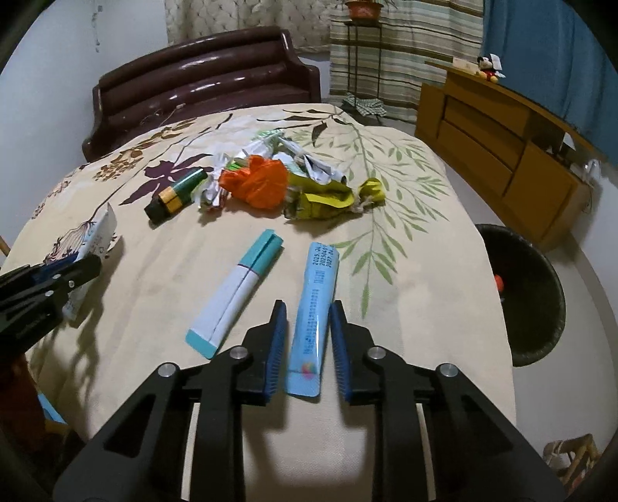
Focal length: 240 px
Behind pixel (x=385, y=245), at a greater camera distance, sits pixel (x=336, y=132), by 0.14 metres.
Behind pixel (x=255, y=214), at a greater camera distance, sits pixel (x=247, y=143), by 0.10 metres.
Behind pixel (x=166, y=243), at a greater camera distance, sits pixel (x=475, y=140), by 0.88 metres.
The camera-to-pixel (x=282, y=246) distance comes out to 0.17 metres.
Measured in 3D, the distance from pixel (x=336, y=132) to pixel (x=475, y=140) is 1.31 metres.
